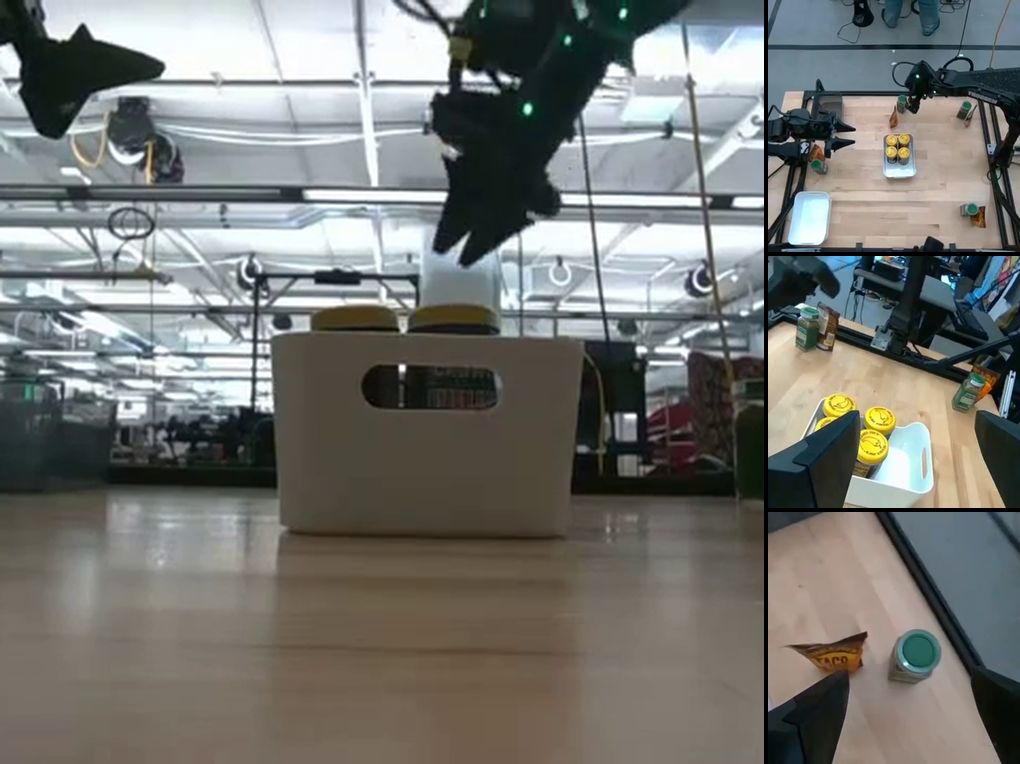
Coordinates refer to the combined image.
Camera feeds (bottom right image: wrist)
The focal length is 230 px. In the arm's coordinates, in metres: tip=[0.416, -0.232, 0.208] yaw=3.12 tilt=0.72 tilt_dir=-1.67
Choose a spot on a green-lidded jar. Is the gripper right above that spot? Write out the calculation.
Green-lidded jar: at (915, 655)
Where the gripper would land: (885, 708)
Error right in the image ≈ 0.023 m
Error up in the image ≈ 0.042 m
Image right, in the arm's axes = (cos(yaw), sin(yaw)) = (cos(3.12), sin(3.12)) = (-1.000, 0.022)
Image up, in the arm's axes = (-sin(yaw), cos(yaw)) = (-0.022, -1.000)
Move = error right × image right + error up × image up = 0.023 × (-1.000, 0.022) + 0.042 × (-0.022, -1.000) = (-0.024, -0.041) m
Goal = tip + move = (0.416, -0.232) + (-0.024, -0.041) = (0.392, -0.273) m
Distance to move = √((-0.024)² + (-0.041)²) = 0.048 m
Lined up (within 0.02 m)? 0.048 ≥ 0.02, so no
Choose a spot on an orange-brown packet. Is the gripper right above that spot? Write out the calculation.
Orange-brown packet: at (833, 656)
Where the gripper would land: (885, 708)
Error right in the image ≈ -0.058 m
Error up in the image ≈ 0.044 m
Image right, in the arm's axes = (cos(yaw), sin(yaw)) = (cos(3.12), sin(3.12)) = (-1.000, 0.022)
Image up, in the arm's axes = (-sin(yaw), cos(yaw)) = (-0.022, -1.000)
Move = error right × image right + error up × image up = -0.058 × (-1.000, 0.022) + 0.044 × (-0.022, -1.000) = (0.057, -0.045) m
Goal = tip + move = (0.416, -0.232) + (0.057, -0.045) = (0.473, -0.277) m
Distance to move = √(0.057² + (-0.045)²) = 0.073 m
Lined up (within 0.02 m)? 0.073 ≥ 0.02, so no
